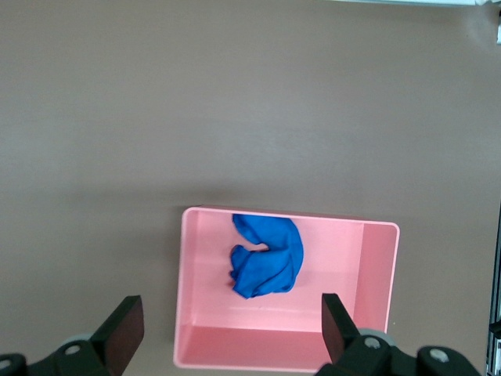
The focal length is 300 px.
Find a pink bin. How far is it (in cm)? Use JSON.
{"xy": [270, 332], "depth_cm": 55.4}
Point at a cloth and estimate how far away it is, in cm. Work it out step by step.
Position in the image: (261, 272)
Endpoints: (265, 294), (268, 217)
Size in the image = √((268 − 265)² + (294 − 217)²) = 77 px
Real size ≈ 12.7 cm
Depth = focal length × real size / size in the image = 300 × 12.7 / 77 = 49.5 cm
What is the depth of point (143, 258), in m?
0.537
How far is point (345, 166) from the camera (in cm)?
54.4
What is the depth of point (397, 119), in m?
0.543
